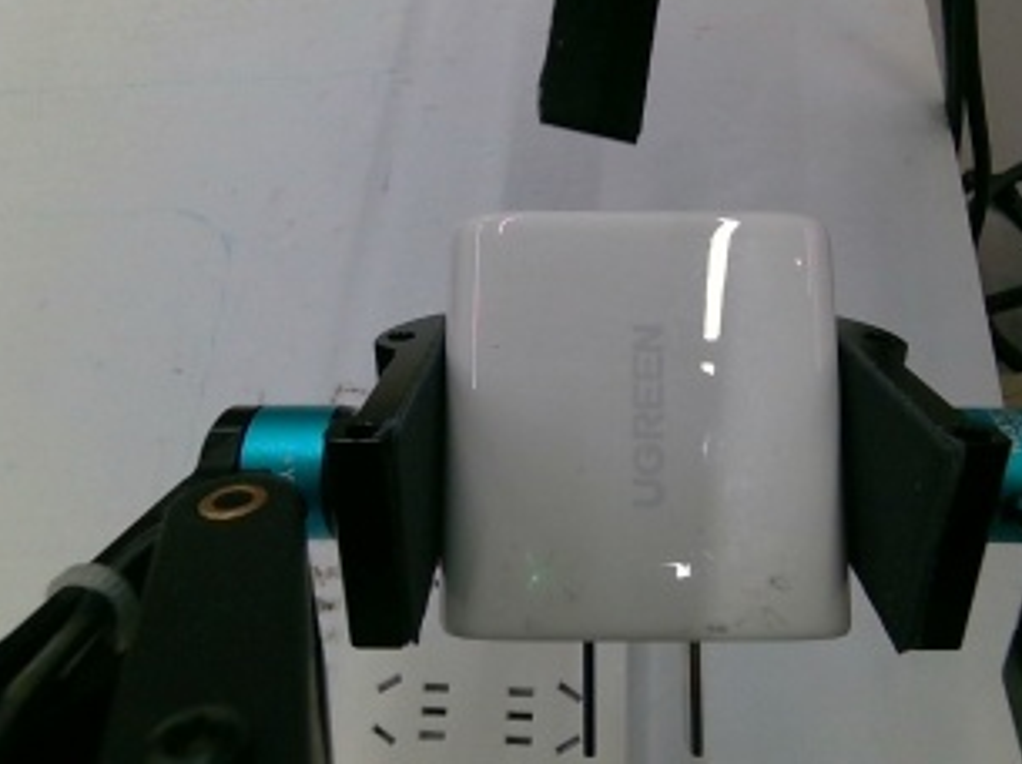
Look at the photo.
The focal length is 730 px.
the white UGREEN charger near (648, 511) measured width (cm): 4.8
